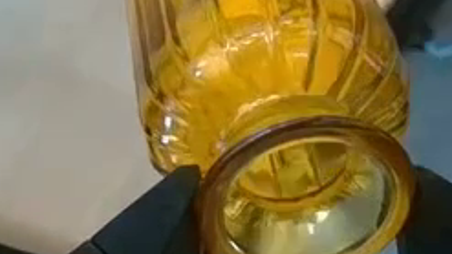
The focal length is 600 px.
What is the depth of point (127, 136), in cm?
24.7
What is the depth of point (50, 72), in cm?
22.5
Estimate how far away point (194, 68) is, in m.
0.107
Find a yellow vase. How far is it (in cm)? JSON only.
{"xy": [271, 75], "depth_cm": 10.5}
